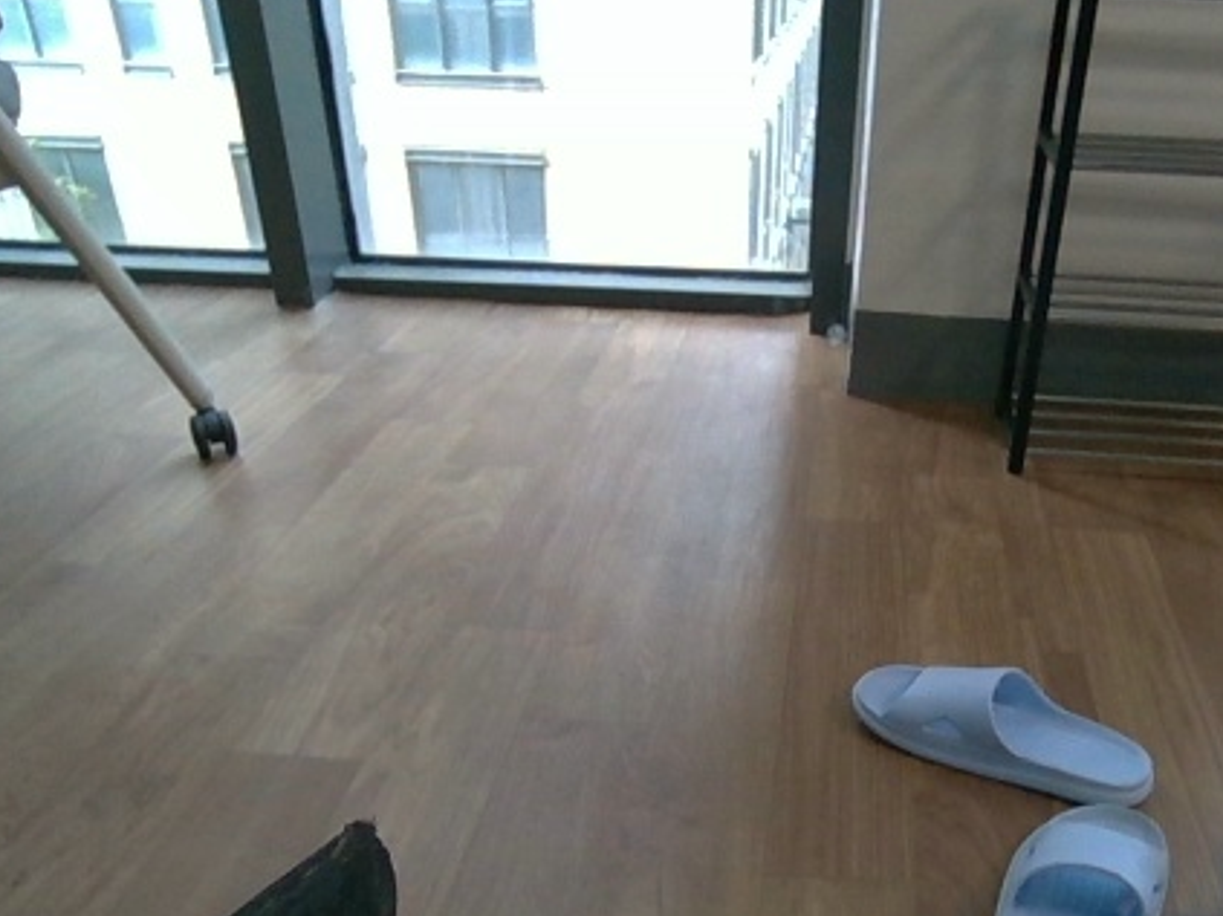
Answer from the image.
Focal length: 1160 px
From the camera's view, to catch the slipper at x=990, y=723 before it topples sideways into the caster at x=212, y=426, put the support on its left or right side?
=> Left
If the slipper at x=990, y=723 were pushed sideways toward the image's middle, would it go left or right?
=> Left
